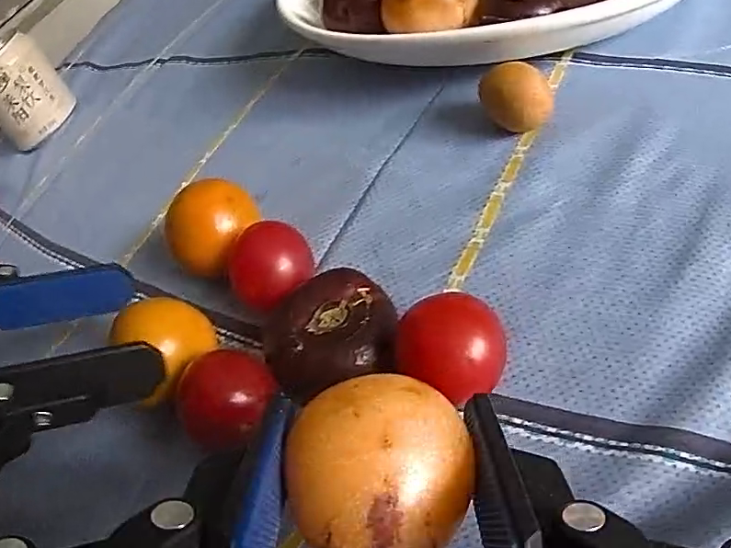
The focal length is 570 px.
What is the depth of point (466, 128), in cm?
22.4
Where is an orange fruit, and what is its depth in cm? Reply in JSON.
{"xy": [211, 214], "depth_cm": 19.7}
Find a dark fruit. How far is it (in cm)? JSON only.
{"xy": [328, 335], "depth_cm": 16.0}
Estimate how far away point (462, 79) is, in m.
0.245
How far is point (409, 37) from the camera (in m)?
0.213
